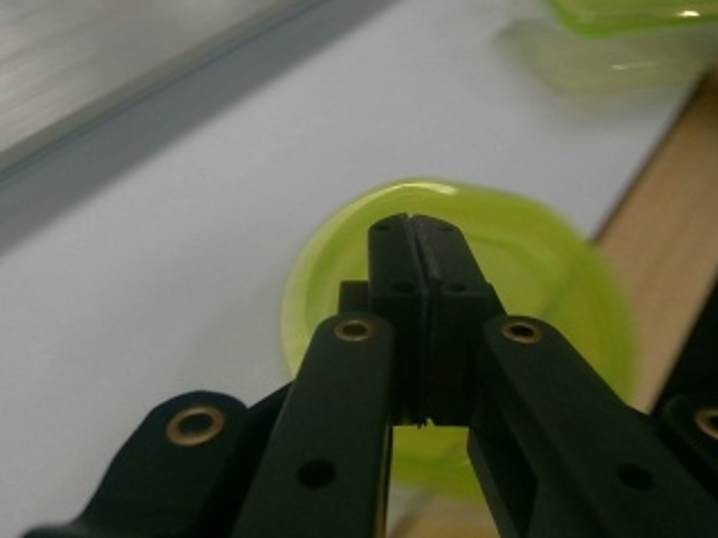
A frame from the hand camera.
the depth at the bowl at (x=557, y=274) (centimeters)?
20.0
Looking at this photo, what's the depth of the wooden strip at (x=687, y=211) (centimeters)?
26.9
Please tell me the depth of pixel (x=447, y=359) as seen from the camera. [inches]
3.4
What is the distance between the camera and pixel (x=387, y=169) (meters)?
0.261
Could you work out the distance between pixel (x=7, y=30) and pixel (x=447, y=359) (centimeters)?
34.1
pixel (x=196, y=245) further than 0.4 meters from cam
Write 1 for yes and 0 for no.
0
